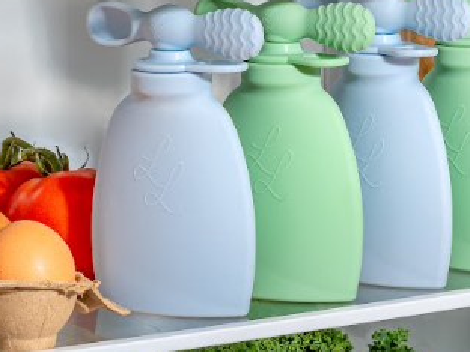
- the red tomato located at 61,209 width across: 2 in
